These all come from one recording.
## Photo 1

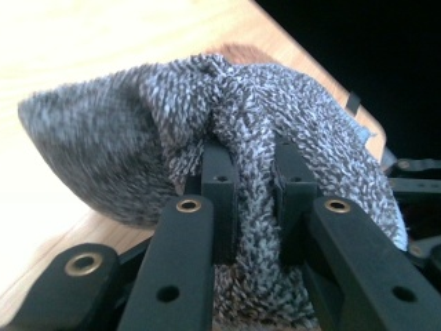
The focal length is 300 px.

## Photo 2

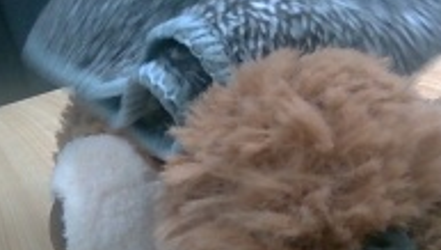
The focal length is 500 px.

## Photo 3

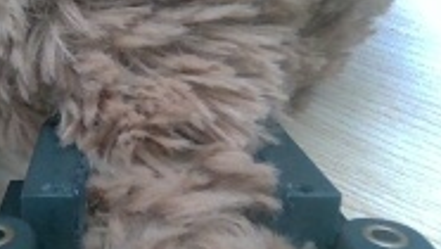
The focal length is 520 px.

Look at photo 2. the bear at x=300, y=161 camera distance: 9 centimeters
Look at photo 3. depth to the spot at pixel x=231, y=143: 8 centimeters
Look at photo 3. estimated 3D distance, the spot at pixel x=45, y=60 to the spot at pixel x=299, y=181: 4 centimeters
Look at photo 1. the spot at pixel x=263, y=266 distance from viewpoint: 8 centimeters
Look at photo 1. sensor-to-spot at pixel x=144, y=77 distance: 11 centimeters
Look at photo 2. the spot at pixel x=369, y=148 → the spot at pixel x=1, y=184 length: 30 centimeters
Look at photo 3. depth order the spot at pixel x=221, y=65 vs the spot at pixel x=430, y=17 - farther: the spot at pixel x=430, y=17
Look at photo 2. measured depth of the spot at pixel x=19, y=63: 113 centimeters
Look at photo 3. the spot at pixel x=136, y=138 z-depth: 8 centimeters
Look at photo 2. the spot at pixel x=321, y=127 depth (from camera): 9 centimeters
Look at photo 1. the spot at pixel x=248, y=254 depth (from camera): 9 centimeters
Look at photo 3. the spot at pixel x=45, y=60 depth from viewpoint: 8 centimeters
